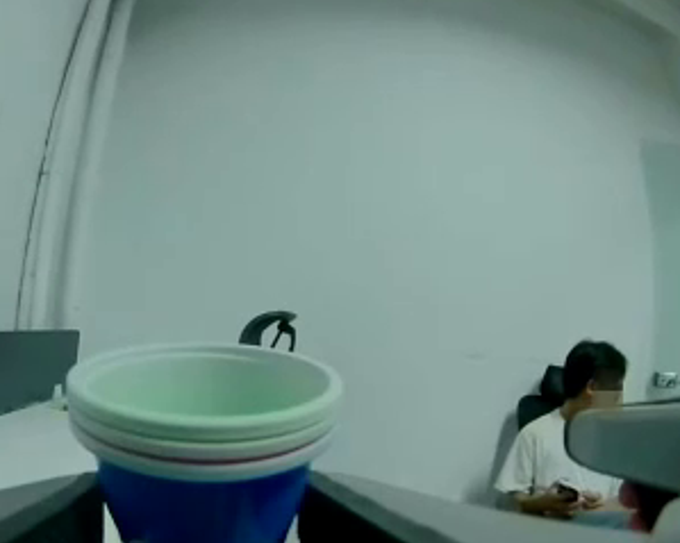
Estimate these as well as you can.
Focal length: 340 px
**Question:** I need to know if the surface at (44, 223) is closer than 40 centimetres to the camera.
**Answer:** No

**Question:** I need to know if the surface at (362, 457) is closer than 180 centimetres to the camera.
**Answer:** Yes

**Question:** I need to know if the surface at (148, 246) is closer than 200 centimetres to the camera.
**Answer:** Yes

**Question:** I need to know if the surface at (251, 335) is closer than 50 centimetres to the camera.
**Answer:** No

